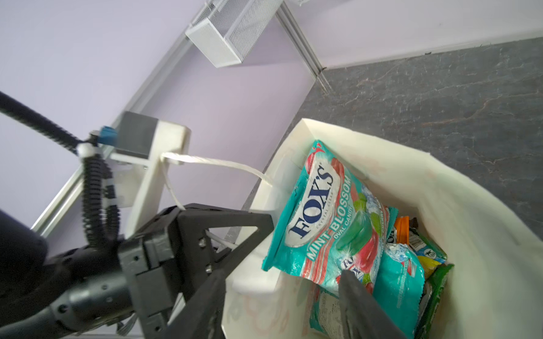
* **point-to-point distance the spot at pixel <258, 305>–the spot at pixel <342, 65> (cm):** 70.8
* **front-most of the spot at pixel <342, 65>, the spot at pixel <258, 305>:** spot at pixel <258, 305>
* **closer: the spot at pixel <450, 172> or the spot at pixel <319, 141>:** spot at pixel <450, 172>
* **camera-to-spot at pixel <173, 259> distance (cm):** 15.6
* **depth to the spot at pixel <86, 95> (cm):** 45.2
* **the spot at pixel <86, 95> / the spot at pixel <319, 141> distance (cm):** 51.9
